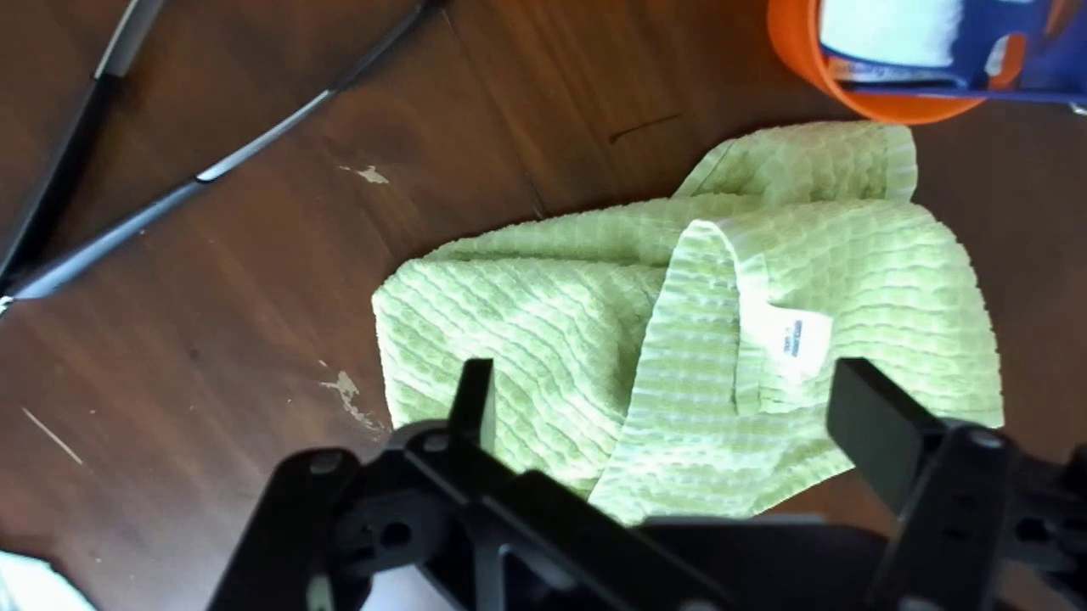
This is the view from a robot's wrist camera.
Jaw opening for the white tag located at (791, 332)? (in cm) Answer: 2.8 centimetres.
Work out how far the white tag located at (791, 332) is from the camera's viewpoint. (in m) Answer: 0.241 metres.
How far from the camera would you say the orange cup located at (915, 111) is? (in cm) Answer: 19.8 centimetres.
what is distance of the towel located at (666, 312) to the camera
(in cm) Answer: 26.2 centimetres.
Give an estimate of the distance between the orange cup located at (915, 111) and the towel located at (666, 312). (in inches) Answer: 4.4 inches.
